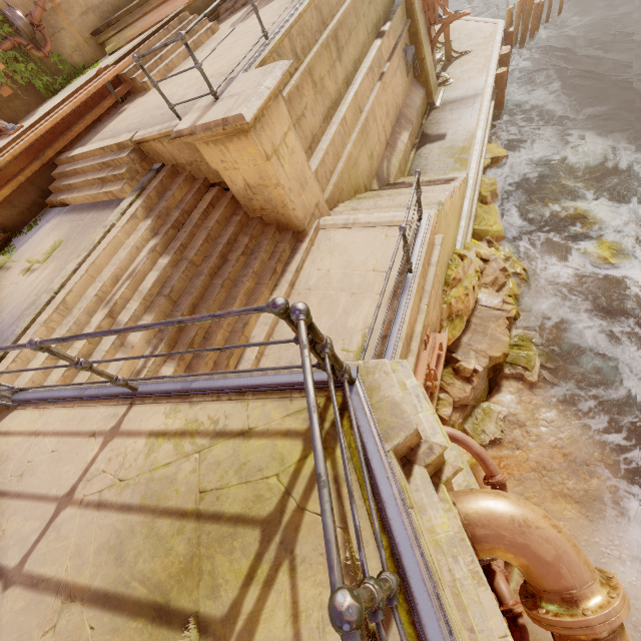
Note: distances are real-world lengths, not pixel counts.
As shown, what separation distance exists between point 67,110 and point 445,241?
8975 mm

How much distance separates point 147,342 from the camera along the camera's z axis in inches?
199

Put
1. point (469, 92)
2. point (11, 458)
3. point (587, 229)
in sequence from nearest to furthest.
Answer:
1. point (11, 458)
2. point (587, 229)
3. point (469, 92)

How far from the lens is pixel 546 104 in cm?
1479

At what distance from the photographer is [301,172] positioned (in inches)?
234

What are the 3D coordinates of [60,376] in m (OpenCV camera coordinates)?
(-3.72, 0.79, 4.58)

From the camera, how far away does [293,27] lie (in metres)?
6.35

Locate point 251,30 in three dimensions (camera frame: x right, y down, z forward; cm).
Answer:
(-160, -678, 750)

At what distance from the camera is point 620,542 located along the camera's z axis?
6203 millimetres

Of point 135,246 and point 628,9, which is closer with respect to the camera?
point 135,246

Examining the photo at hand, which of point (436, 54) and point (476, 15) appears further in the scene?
point (476, 15)

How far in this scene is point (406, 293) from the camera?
4832 mm

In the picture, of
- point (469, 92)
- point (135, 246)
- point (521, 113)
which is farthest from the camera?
point (521, 113)

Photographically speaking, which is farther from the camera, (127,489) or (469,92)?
(469,92)

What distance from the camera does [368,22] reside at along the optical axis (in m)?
9.26

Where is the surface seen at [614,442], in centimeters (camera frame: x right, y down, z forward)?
(648, 268, 707)

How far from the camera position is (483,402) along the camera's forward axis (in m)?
7.90

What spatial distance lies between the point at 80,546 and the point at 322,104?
8.70 metres

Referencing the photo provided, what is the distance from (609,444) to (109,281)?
10.6 metres

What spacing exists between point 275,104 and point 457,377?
268 inches

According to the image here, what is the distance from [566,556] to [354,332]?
3256 mm

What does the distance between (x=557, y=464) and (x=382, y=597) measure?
7.94 m

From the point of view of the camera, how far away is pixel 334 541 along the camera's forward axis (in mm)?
1018
